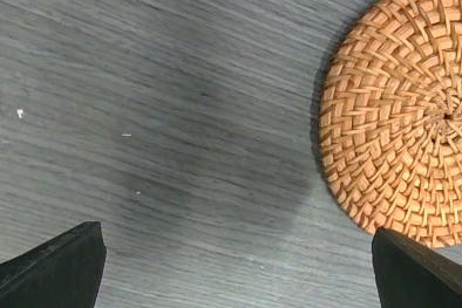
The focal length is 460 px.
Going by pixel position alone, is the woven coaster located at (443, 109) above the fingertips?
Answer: Yes.
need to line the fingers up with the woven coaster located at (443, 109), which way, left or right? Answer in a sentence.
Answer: Aligning the TCP with the woven coaster located at (443, 109) requires a shift to the right.
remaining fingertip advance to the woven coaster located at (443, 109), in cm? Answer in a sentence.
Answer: Counting only the direction the gripper points, the woven coaster located at (443, 109) is ahead of the jaw tips by 5.4 centimetres.
